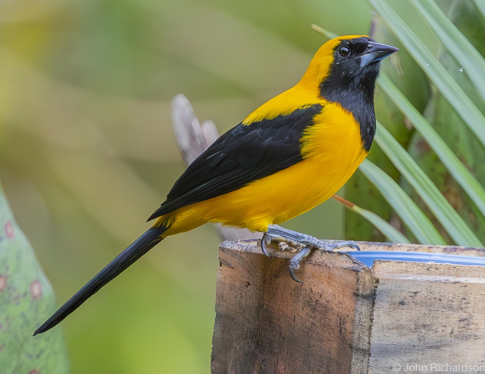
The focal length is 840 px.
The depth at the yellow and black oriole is 0.385 m.
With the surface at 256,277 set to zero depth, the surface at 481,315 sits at -0.082 m.
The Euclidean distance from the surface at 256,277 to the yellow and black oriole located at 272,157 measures 0.056 m.
